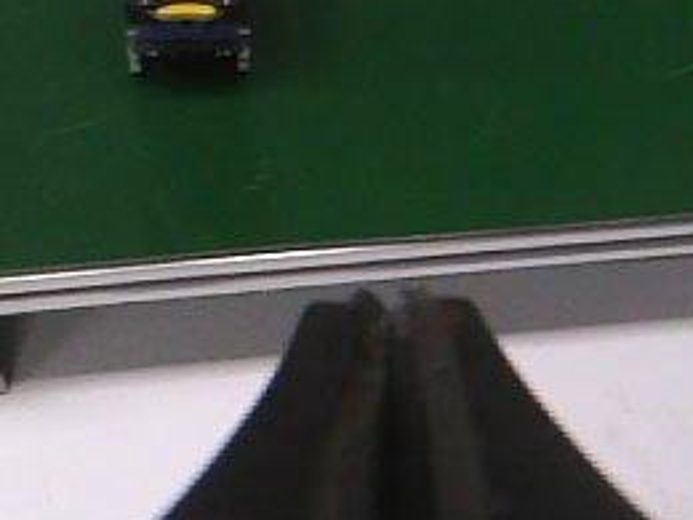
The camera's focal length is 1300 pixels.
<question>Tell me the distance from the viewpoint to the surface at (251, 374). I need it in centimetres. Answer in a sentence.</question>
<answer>The range from the camera to the surface at (251, 374) is 36.7 cm.</answer>
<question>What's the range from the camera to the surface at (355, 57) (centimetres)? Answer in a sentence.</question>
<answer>The camera sees the surface at (355, 57) at a depth of 32.6 cm.</answer>
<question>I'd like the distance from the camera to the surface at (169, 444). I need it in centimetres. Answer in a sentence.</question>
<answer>The depth of the surface at (169, 444) is 35.7 cm.</answer>
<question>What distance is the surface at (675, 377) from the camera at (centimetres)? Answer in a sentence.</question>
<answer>In camera coordinates, the surface at (675, 377) has a depth of 37.4 cm.</answer>
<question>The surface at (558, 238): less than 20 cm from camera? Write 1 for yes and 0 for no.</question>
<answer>0</answer>
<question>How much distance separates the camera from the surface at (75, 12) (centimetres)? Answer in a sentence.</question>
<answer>The surface at (75, 12) appears at a camera distance of 32.5 cm.</answer>
